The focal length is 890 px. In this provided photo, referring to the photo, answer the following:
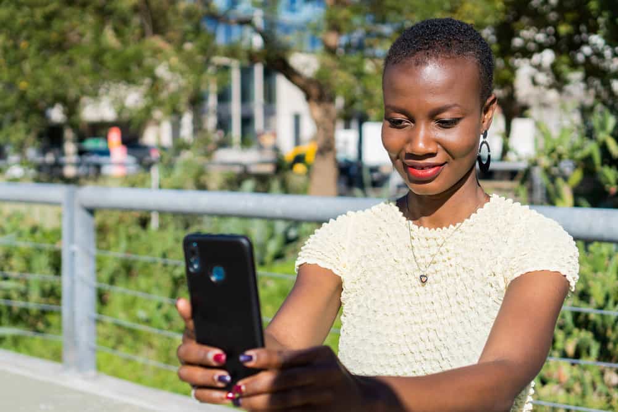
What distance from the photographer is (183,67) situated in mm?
11672

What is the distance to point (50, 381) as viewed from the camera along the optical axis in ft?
12.6

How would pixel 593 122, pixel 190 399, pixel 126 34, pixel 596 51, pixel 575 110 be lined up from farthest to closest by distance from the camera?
pixel 596 51 > pixel 126 34 > pixel 575 110 > pixel 593 122 > pixel 190 399

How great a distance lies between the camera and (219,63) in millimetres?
12641

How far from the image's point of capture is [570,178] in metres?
4.63

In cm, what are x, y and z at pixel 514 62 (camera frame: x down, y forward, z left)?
(-307, 1888, -438)

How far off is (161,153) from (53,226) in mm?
2991

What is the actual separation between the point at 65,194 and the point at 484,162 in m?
2.44

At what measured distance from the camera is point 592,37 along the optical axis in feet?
52.9

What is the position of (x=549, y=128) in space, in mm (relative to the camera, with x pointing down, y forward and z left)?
(-426, 4883, -1325)

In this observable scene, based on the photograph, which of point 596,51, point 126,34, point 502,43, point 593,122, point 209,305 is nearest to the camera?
point 209,305

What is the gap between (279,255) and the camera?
809cm

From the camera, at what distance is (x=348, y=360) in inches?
67.3

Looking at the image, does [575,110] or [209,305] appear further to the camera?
[575,110]

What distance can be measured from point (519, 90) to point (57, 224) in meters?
21.0

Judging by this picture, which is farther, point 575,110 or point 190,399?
point 575,110

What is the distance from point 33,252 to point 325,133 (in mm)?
8878

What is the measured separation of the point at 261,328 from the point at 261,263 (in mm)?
6636

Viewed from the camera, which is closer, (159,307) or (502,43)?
(159,307)

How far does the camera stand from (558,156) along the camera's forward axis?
4754 millimetres

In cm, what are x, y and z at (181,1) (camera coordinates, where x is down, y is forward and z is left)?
(-290, 1256, 181)

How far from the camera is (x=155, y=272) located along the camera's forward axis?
20.5ft

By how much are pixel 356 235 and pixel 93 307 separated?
227cm
